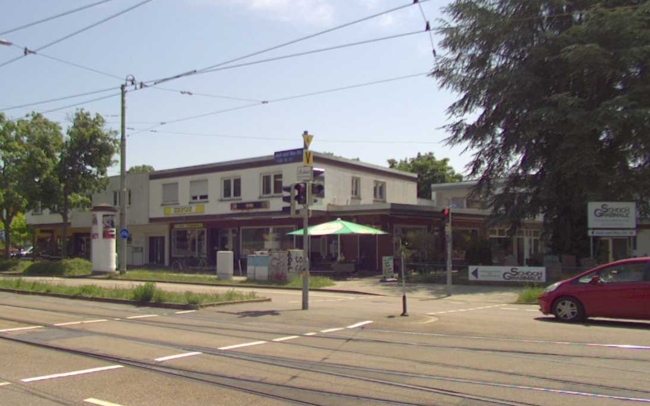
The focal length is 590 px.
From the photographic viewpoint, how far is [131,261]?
44.9m

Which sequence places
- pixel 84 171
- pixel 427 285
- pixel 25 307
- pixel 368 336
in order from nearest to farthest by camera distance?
pixel 368 336 < pixel 25 307 < pixel 427 285 < pixel 84 171

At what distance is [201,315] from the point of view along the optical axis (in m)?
14.1

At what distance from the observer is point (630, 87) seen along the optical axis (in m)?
29.0

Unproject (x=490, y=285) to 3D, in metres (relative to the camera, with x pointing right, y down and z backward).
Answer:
(6.70, 3.36, -25.85)

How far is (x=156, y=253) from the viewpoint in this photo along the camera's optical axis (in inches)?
1736

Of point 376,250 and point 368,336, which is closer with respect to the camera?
point 368,336

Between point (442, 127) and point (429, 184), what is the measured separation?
25255mm

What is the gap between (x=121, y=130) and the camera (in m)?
32.8

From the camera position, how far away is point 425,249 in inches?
1259

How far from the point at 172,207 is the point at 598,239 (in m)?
25.3

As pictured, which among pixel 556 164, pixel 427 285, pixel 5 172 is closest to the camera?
pixel 427 285

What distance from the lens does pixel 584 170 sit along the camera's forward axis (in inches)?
1163

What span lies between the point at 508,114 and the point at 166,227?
24.0 metres

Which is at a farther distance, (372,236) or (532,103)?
(372,236)

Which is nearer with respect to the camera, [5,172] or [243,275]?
[243,275]

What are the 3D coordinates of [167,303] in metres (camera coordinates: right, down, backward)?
(-4.21, 2.62, -15.29)

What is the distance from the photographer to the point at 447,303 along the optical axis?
66.6 feet

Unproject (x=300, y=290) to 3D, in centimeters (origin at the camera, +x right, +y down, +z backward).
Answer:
(-106, 359, -2514)

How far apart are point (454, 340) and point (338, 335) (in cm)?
201

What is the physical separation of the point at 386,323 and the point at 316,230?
18.4m

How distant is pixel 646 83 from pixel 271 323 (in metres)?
23.2

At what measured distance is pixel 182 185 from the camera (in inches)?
1559
